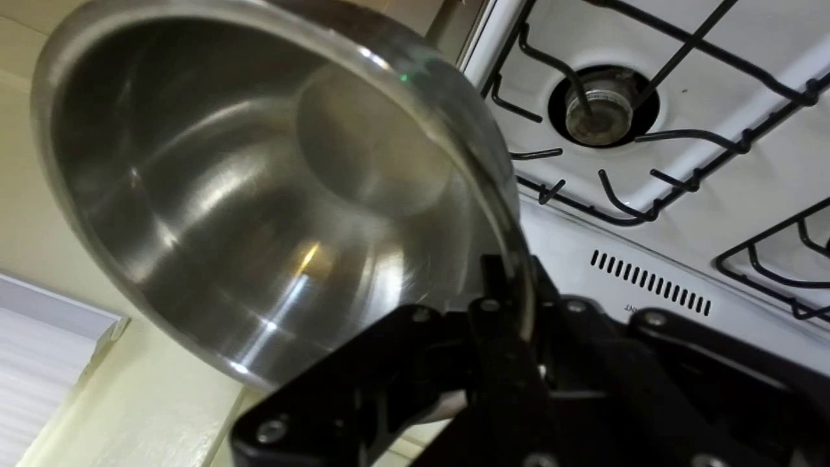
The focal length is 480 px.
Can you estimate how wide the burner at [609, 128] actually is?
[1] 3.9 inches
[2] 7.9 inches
[1]
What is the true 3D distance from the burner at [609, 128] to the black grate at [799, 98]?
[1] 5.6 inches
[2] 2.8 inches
[1]
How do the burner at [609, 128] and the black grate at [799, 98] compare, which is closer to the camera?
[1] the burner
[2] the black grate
[2]
